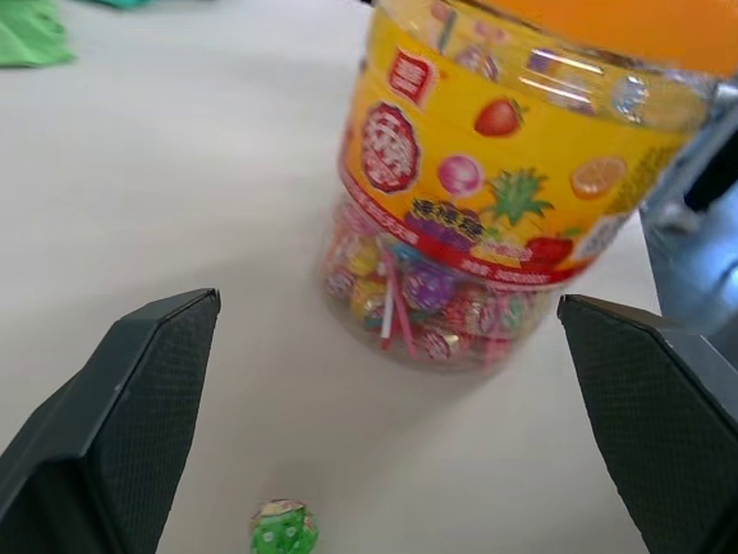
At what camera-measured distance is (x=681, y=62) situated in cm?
14.5

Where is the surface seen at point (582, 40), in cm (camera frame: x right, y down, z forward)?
(6.0, -6.7, 14.2)

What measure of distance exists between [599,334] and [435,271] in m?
0.12

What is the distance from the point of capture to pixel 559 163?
166 millimetres

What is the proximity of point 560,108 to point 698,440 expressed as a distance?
4.61 inches

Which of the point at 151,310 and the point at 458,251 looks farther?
the point at 458,251

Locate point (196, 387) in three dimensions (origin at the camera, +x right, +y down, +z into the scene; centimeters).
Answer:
(-3.0, 1.9, 8.8)

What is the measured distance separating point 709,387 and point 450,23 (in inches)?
5.16

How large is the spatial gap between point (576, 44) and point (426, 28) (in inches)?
1.81

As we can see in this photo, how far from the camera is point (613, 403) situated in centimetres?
8.3

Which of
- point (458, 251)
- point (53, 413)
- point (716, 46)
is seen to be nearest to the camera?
point (53, 413)

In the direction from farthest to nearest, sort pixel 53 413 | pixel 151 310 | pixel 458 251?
pixel 458 251 → pixel 151 310 → pixel 53 413

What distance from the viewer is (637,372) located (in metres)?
0.08

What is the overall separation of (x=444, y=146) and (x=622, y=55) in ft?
0.19

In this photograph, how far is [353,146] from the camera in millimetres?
212

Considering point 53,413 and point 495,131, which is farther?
point 495,131

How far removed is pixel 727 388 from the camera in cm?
6.4

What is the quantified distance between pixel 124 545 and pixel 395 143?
0.16m

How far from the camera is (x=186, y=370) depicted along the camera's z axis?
8.3 centimetres

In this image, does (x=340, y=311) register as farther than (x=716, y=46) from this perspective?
Yes

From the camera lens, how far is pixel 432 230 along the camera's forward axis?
19.7 cm

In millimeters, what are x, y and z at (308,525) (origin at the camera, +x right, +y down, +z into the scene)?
(-19, 80, 162)

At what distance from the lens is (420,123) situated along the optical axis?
0.576 feet
